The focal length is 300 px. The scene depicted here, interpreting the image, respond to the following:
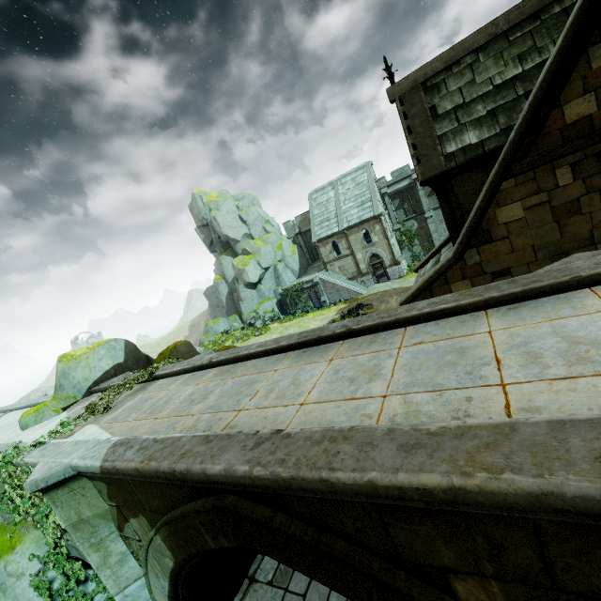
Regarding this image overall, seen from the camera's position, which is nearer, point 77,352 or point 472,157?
point 472,157

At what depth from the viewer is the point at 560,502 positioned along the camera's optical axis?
72.4 inches

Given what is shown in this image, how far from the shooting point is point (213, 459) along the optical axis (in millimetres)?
3676

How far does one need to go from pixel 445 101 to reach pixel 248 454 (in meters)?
10.5

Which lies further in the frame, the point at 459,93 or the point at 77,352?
the point at 77,352

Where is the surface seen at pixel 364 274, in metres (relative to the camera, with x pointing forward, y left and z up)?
(35.53, -7.61, 3.05)

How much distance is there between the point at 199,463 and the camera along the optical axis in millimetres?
3727

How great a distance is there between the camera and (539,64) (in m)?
7.61

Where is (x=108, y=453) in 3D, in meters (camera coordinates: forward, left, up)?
(5.22, 3.34, -2.65)

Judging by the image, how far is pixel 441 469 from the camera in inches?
89.6

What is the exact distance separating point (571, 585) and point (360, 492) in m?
1.56

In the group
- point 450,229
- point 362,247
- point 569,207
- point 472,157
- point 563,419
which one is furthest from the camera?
point 362,247

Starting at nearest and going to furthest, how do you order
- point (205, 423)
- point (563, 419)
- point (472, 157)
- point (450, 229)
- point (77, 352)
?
point (563, 419) < point (205, 423) < point (472, 157) < point (450, 229) < point (77, 352)

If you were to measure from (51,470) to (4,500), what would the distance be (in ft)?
16.5

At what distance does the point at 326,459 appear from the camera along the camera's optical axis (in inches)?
113

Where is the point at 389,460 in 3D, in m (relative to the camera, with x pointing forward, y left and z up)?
(2.56, -0.76, -1.36)

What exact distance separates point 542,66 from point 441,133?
2530 mm

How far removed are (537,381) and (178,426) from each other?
5.56 meters

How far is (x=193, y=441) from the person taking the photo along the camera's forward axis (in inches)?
170

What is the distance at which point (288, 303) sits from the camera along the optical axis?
127 ft

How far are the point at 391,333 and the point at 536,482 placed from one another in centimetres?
374

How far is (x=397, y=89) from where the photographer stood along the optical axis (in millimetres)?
9500

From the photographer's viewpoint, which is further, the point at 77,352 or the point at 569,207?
the point at 77,352
